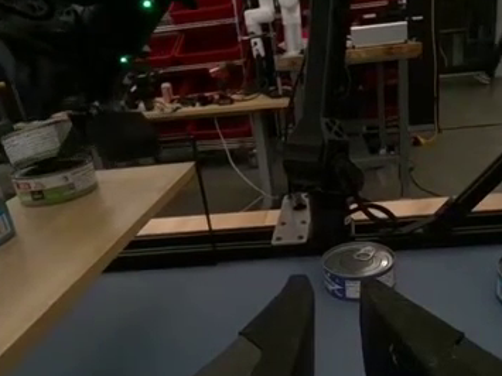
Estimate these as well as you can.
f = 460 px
**Viewed in portrait after an anticlockwise quarter-turn, does the silver lid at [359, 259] lie toward the top or bottom?
a: bottom
b: top**
b

**When the silver lid is dragged toward the photo's centre, which side of it trails, left or right?
a: right
b: left**
a

